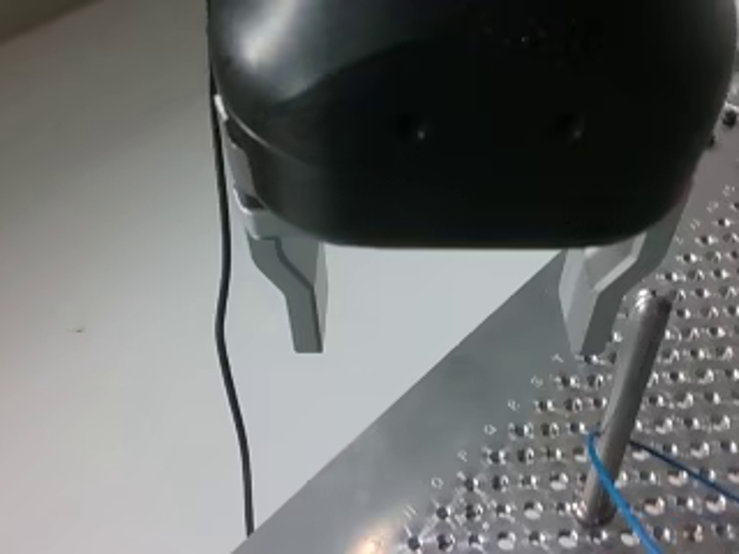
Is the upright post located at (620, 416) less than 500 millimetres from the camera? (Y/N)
Y
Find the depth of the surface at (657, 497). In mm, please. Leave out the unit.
326
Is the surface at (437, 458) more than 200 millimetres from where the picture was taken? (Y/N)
Y
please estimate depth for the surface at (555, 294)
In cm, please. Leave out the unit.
41.5
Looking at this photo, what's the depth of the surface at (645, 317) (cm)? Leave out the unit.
21.5
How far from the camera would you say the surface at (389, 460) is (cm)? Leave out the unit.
35.7
